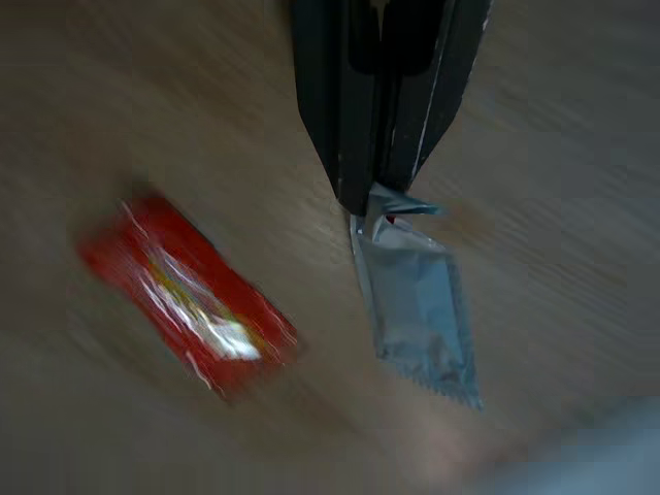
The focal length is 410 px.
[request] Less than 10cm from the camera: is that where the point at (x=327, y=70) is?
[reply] Yes.
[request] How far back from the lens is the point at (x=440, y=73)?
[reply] 7cm or so.
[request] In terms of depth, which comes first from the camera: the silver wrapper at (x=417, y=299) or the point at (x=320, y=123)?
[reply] The closer one is the point at (x=320, y=123).
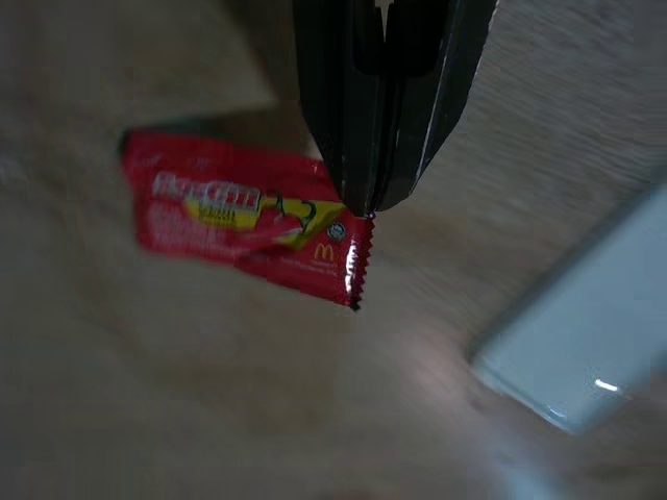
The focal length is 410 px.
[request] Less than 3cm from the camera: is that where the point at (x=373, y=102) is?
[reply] No.
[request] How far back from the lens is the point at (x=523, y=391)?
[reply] 21cm or so.
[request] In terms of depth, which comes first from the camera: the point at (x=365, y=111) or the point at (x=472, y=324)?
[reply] The closer one is the point at (x=365, y=111).
